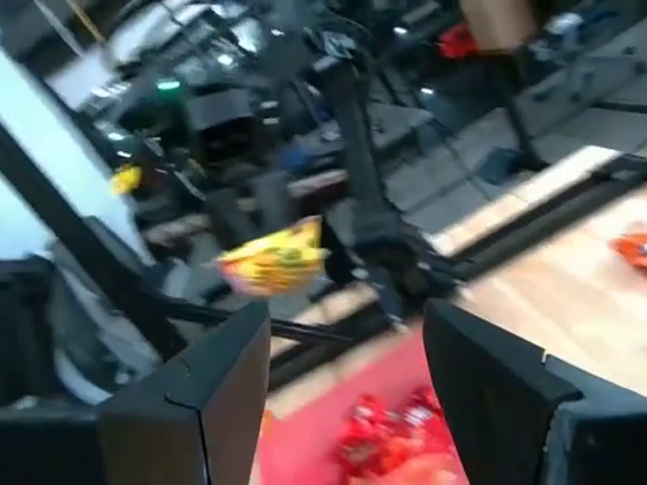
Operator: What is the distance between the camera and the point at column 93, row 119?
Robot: 132.0 inches.
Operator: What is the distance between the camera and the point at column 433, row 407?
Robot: 18.7 inches.
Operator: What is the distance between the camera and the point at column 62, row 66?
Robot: 125.5 inches.
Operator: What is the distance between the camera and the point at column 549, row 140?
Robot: 111.9 inches.
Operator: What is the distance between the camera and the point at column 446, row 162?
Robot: 133.0 inches.
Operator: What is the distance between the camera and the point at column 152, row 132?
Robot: 14.7 inches.
